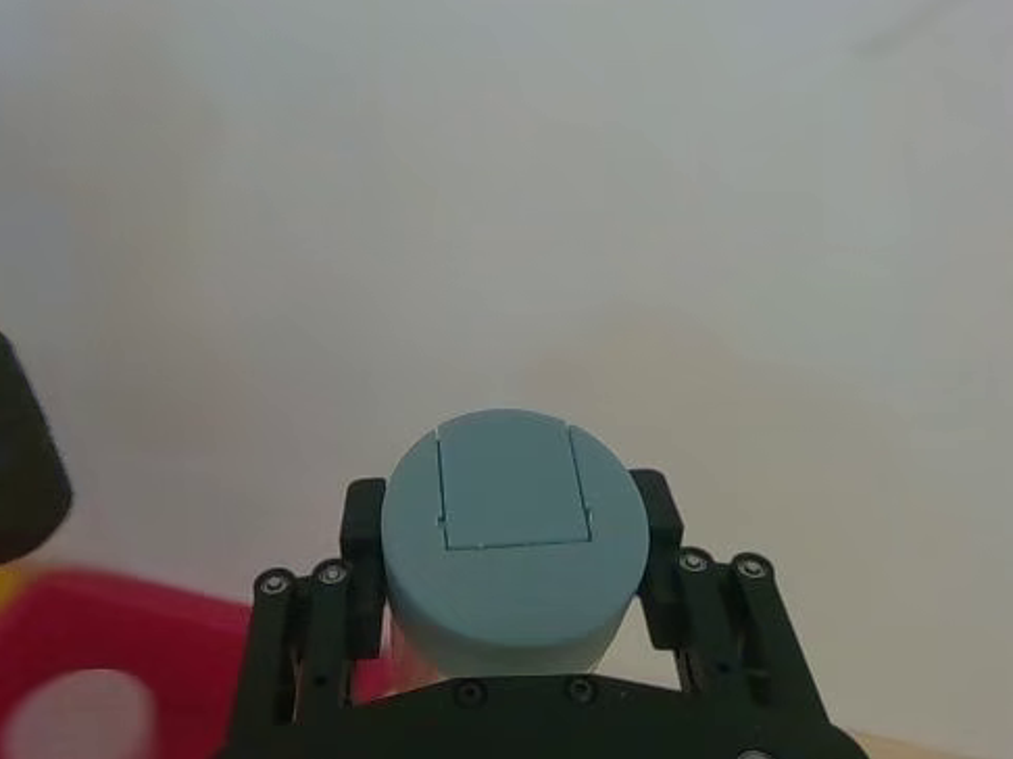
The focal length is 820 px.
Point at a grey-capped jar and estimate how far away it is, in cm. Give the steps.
Position in the image: (511, 555)
Edges: (382, 554), (648, 531)
Apparent size = sqrt((648 - 382)**2 + (554 - 531)**2) = 267 px
Physical size ~ 4.9 cm
Distance = focal length * physical size / apparent size = 820 * 4.9 / 267 = 15.0 cm
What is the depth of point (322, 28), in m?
0.273
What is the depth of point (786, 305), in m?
0.276
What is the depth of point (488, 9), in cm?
25.7
